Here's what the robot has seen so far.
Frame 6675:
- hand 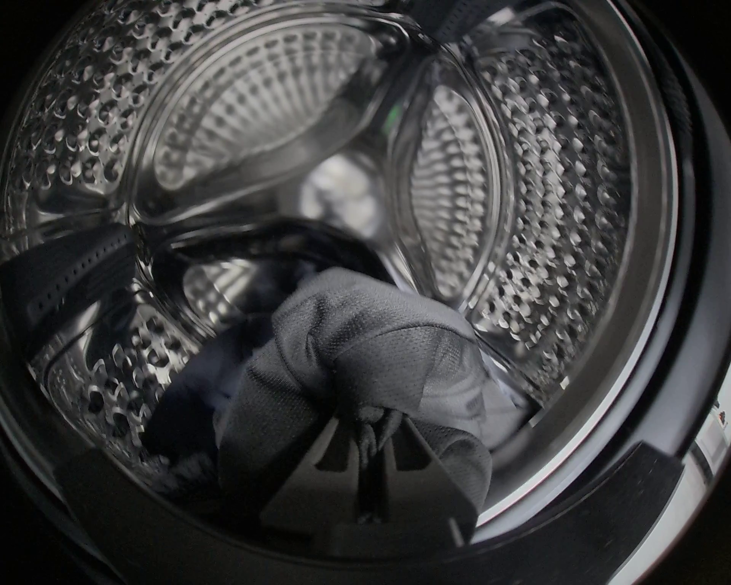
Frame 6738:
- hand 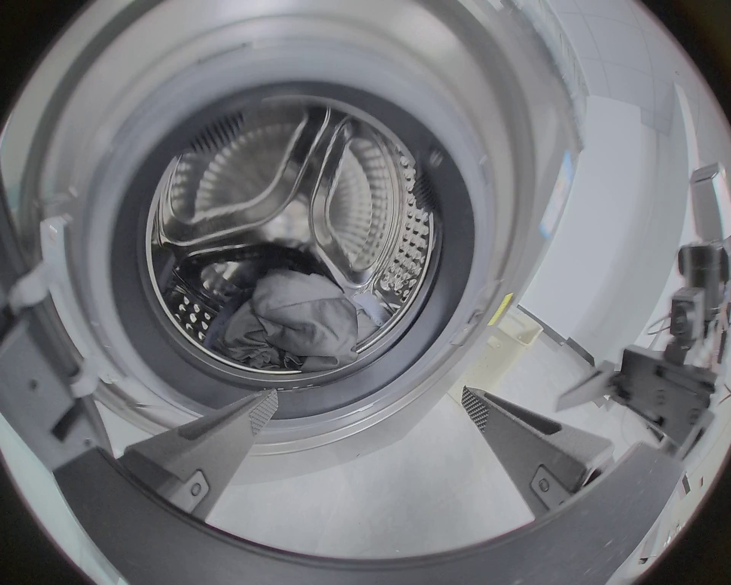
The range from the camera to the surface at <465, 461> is 452 millimetres.
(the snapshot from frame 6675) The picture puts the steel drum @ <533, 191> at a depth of 195 millimetres.
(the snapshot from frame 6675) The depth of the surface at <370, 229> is 197 millimetres.
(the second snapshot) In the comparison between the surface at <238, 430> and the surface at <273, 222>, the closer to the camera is the surface at <238, 430>.
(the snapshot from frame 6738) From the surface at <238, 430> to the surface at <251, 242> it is 351 millimetres.
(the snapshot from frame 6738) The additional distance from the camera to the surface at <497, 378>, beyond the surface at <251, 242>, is 217 millimetres.
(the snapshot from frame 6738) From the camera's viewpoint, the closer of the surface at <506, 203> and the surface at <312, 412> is the surface at <506, 203>.
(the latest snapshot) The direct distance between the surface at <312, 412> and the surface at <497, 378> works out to 633 millimetres.
